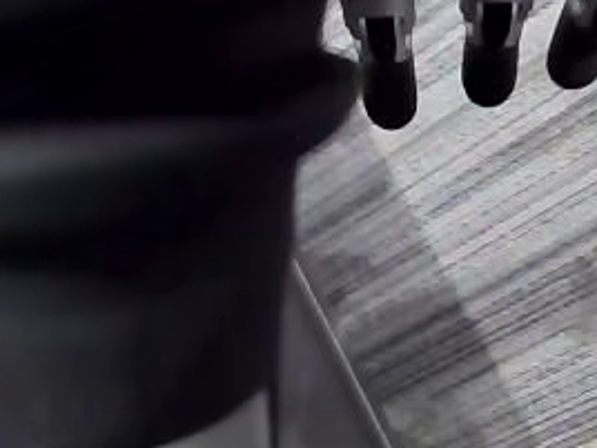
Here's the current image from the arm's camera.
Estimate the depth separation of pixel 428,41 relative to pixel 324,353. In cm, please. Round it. 26 cm
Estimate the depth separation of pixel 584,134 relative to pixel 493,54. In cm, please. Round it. 46 cm
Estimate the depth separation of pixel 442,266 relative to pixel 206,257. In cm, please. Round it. 62 cm
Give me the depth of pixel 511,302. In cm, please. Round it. 65 cm
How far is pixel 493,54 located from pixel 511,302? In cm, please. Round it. 53 cm
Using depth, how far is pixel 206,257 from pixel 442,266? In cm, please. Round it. 64 cm
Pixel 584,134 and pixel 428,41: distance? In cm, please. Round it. 19 cm
